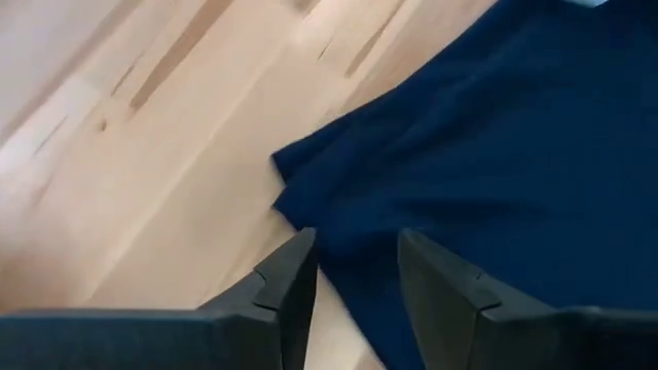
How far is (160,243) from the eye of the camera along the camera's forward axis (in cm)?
17.5

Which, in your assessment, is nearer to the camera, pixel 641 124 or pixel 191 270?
pixel 191 270

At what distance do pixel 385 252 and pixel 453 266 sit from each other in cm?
11.0

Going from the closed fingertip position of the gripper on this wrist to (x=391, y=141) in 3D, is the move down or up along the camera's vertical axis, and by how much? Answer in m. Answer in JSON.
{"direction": "up", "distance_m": 0.047}

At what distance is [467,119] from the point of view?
20.7 cm

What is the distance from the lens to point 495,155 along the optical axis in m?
0.21

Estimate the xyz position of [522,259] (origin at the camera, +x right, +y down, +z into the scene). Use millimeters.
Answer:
(113, 42, 195)

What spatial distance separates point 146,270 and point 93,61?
12.6 centimetres

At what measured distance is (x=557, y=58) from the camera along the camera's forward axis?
0.733ft

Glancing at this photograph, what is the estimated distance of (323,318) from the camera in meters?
0.18

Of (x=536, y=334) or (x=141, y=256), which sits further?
(x=141, y=256)

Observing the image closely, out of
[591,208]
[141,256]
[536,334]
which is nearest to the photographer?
[536,334]

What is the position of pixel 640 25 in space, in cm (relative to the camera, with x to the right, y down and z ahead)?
(21.4, -11.3, 23.0)

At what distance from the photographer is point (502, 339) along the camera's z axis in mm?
53

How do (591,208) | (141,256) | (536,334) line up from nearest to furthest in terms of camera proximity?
(536,334)
(141,256)
(591,208)

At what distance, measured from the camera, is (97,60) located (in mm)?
192

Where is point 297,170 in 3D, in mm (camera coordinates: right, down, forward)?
(-19, -10, 190)

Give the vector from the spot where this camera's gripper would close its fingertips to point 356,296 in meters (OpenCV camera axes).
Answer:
(0.003, 0.040, 0.071)

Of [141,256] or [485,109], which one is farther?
[485,109]

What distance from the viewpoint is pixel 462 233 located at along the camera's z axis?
195mm

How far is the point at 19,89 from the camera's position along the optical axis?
183 mm

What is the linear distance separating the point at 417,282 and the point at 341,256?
0.320 feet

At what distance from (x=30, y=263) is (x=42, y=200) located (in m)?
0.03

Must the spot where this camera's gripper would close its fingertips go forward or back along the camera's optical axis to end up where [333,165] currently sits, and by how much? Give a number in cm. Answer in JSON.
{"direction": "forward", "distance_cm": 8.2}

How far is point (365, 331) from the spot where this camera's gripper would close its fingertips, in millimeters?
90

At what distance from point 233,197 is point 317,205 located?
0.152 feet
